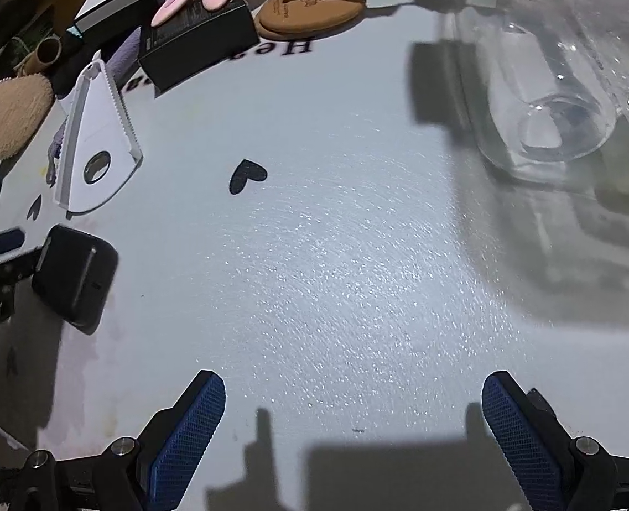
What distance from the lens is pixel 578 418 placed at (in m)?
0.118

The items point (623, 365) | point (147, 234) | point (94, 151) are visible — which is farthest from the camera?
point (94, 151)

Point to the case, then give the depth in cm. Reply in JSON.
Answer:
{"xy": [76, 282], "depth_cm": 18.6}

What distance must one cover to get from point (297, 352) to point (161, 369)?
0.082 meters

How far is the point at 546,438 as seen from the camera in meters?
0.061

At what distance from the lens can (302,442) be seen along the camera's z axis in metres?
0.145

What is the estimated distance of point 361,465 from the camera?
136 millimetres

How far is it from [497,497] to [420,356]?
8.4 centimetres

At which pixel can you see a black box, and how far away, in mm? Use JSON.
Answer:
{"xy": [197, 39], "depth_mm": 241}

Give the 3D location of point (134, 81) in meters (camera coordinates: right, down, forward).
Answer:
(-0.194, -0.184, 0.289)

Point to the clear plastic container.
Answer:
(468, 83)

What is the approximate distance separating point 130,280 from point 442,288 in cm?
18.6

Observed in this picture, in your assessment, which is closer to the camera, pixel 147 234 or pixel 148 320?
pixel 148 320

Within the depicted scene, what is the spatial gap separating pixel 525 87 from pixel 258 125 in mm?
167

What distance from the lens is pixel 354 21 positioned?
0.818 feet

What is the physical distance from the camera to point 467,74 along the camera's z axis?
8.02 inches

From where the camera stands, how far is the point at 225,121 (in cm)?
22.8

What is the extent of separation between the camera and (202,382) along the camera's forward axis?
0.323ft

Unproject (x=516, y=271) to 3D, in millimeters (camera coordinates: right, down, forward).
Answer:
(103, 7, 152)

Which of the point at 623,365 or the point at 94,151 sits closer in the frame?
the point at 623,365
